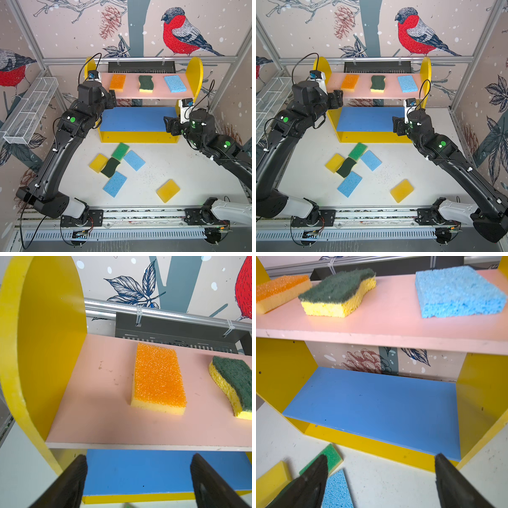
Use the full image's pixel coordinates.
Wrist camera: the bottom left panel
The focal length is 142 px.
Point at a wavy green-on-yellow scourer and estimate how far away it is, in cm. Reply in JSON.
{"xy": [249, 389], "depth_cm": 20.8}
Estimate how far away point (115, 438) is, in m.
0.15
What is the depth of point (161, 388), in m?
0.18
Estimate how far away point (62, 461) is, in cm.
18.7
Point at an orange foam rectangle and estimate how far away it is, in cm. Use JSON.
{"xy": [158, 377], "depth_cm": 19.5}
